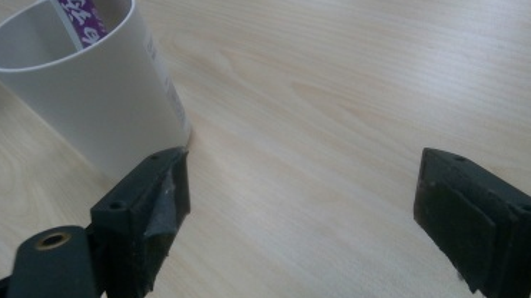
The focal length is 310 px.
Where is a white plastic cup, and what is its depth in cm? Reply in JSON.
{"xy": [99, 90], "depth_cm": 15.0}
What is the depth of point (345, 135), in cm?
21.0
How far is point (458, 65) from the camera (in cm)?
23.6
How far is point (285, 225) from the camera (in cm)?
17.6
